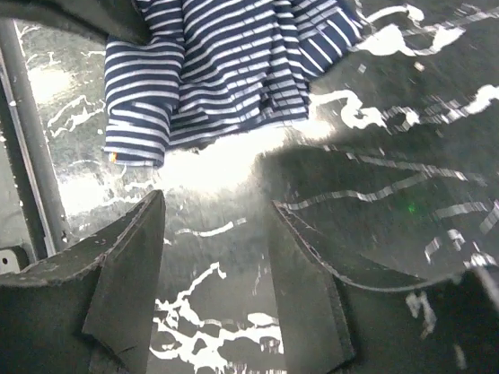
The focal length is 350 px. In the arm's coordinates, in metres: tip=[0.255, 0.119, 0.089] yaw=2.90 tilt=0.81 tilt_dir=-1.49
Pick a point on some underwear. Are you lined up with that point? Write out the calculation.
Underwear: at (221, 51)
Spot straight below the gripper: (254, 178)
Gap right in the image ≈ -0.015 m
Gap up in the image ≈ 0.078 m
Image right, in the arm's axes = (cos(yaw), sin(yaw)) = (cos(2.90), sin(2.90)) = (-0.971, 0.239)
Image up, in the arm's axes = (-sin(yaw), cos(yaw)) = (-0.239, -0.971)
Move = gap right · image right + gap up · image up = -0.015 · (-0.971, 0.239) + 0.078 · (-0.239, -0.971) = (-0.004, -0.079) m
Target = tip + move = (0.255, 0.119) + (-0.004, -0.079) = (0.251, 0.040) m
Length of the move = √((-0.004)² + (-0.079)²) = 0.079 m
Lined up (within 0.02 m)? 0.079 ≥ 0.02, so no
